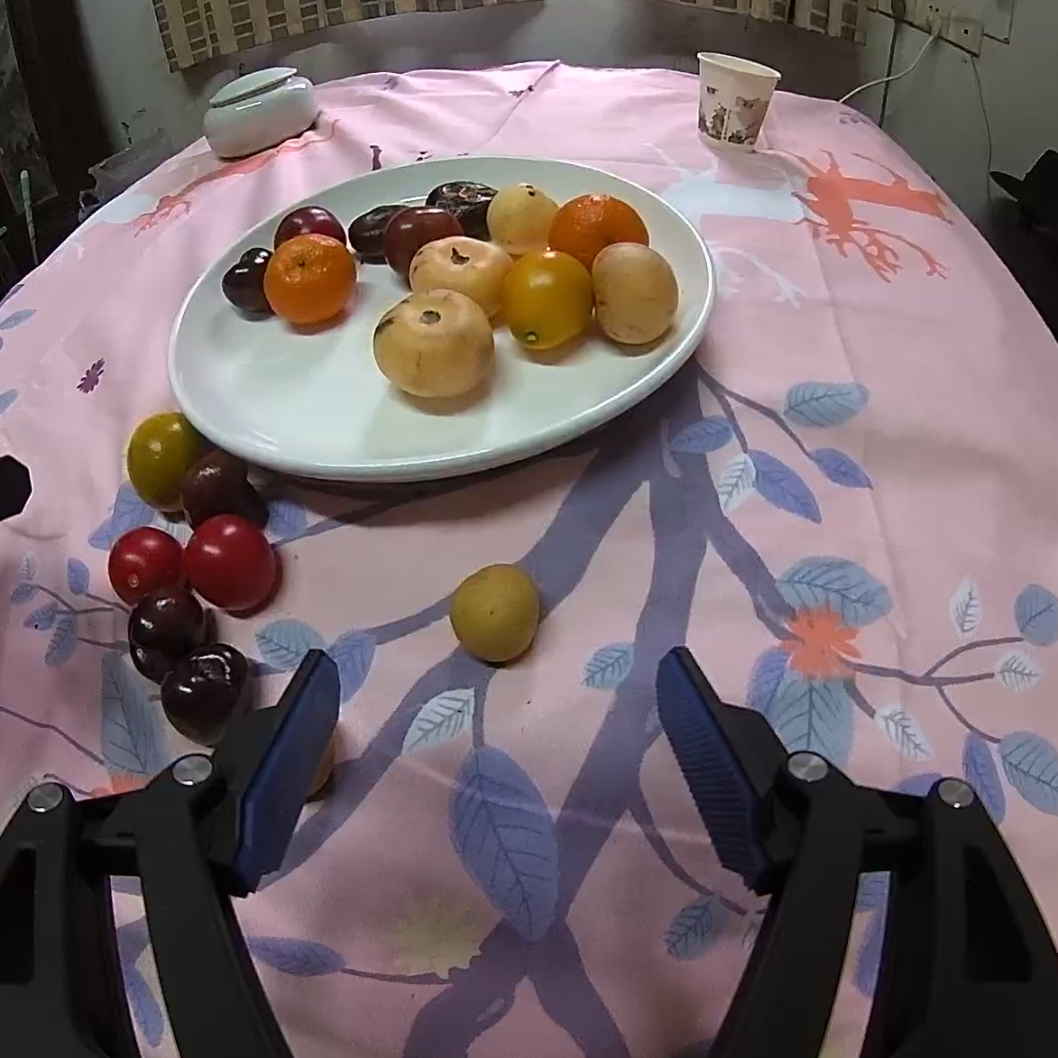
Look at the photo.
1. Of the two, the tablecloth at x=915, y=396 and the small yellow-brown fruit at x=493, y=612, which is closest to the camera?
I'd say the small yellow-brown fruit.
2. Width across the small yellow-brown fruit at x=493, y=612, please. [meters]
Probably around 0.026 m.
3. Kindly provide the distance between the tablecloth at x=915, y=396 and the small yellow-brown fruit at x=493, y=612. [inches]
Roughly 8.3 in.
